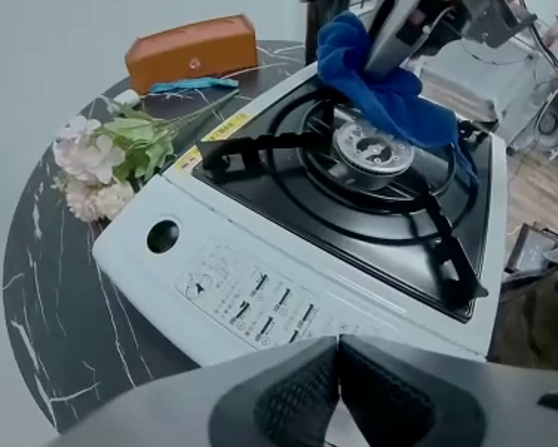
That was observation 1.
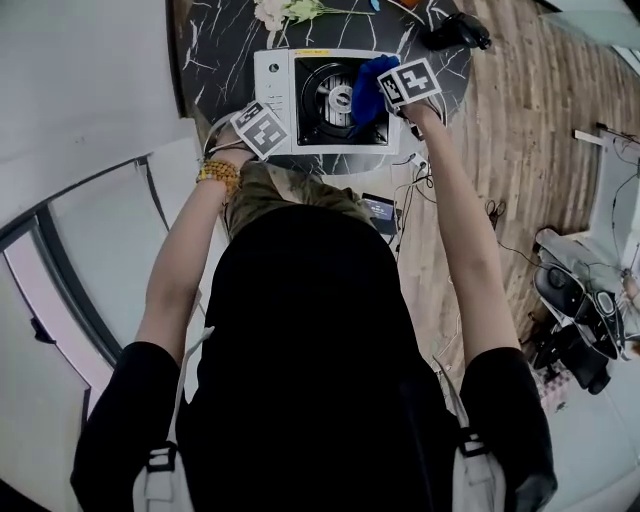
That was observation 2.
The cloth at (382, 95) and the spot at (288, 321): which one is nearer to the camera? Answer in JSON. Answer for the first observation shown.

{"value": "spot at (288, 321)"}

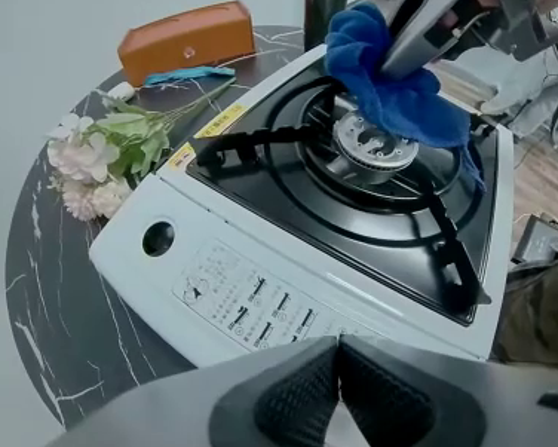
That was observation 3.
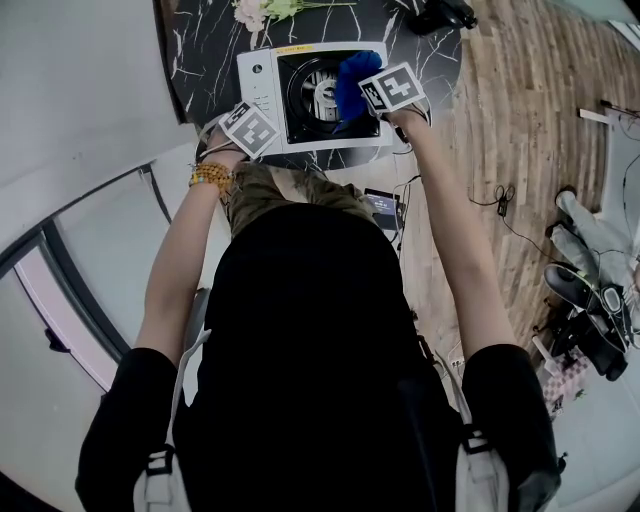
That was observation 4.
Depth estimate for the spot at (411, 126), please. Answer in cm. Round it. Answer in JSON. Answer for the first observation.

{"value_cm": 17}

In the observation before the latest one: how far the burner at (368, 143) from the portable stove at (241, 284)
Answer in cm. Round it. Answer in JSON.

{"value_cm": 14}

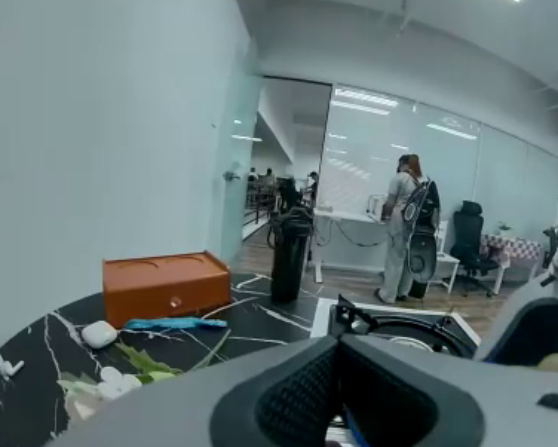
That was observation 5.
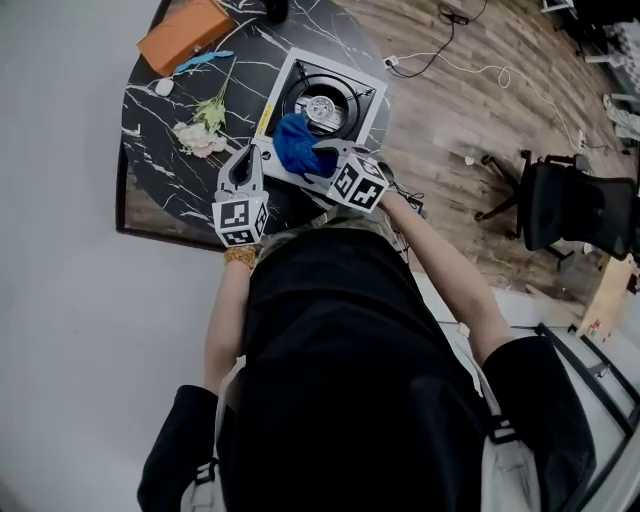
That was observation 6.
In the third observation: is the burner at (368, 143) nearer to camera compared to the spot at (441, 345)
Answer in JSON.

{"value": false}

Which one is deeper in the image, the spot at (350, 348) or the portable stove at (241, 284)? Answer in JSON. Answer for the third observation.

{"value": "portable stove at (241, 284)"}

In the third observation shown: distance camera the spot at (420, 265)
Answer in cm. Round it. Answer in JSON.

{"value_cm": 11}

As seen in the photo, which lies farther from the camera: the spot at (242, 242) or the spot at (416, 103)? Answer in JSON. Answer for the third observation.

{"value": "spot at (416, 103)"}

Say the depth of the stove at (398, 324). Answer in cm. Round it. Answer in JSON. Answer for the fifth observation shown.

{"value_cm": 28}

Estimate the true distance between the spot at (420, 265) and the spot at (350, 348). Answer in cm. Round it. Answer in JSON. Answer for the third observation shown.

{"value_cm": 6}

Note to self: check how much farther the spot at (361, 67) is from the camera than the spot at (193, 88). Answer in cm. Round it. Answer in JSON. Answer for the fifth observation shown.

{"value_cm": 90}

